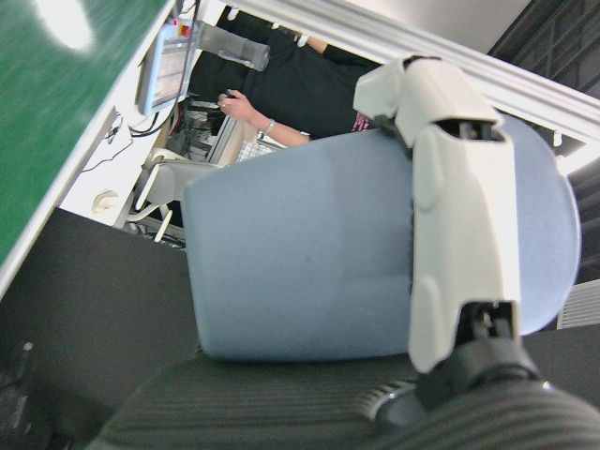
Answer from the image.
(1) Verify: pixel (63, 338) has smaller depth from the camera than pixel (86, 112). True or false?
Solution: false
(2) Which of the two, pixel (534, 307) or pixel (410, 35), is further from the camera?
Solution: pixel (410, 35)
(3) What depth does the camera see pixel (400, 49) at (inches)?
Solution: approx. 24.6 in
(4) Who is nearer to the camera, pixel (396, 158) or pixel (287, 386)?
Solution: pixel (287, 386)
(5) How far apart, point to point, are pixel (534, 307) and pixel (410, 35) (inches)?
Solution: approx. 23.4 in
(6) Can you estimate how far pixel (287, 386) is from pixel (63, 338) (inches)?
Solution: approx. 21.7 in
